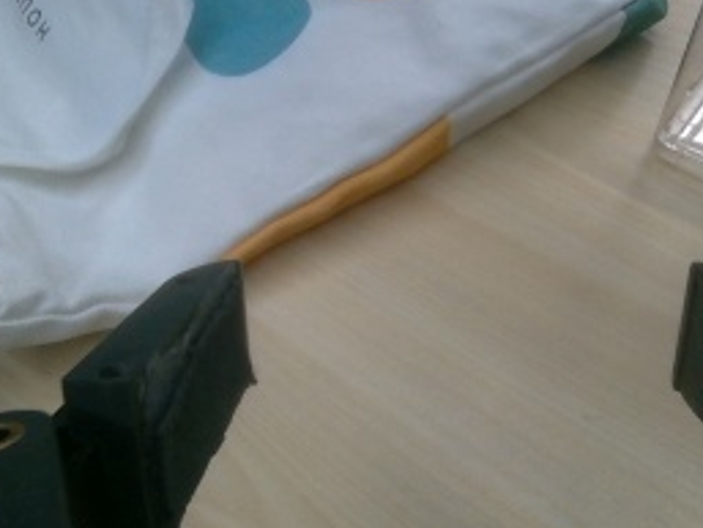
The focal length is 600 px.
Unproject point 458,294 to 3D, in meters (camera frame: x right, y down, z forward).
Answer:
(0.038, 0.011, 0.208)

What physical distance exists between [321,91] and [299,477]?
13.8 cm

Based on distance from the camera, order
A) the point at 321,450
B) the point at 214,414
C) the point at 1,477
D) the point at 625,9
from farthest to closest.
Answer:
the point at 625,9, the point at 321,450, the point at 214,414, the point at 1,477

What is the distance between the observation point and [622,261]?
0.677 feet

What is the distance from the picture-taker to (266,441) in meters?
0.188

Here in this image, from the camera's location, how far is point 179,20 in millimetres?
258

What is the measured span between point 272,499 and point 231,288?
0.351 feet

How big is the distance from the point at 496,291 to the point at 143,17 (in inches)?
8.09

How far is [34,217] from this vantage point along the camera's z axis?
0.737 ft

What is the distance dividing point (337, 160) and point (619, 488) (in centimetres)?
14.2

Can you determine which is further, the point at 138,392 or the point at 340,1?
the point at 340,1

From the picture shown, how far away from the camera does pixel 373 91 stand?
0.224 meters

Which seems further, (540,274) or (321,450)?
(540,274)

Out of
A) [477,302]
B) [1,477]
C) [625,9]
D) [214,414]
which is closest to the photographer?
[1,477]

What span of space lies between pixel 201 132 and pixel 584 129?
158 mm

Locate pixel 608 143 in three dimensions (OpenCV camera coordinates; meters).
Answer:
(0.108, -0.051, 0.240)

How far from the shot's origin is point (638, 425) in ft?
0.568

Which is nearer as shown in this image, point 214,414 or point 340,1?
point 214,414

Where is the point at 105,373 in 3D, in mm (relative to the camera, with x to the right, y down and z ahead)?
(-28, 12, 70)

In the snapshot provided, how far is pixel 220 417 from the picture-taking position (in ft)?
0.294

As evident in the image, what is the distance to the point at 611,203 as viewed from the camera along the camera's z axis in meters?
0.222

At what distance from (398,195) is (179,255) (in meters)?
0.086

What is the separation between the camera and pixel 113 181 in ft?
0.781
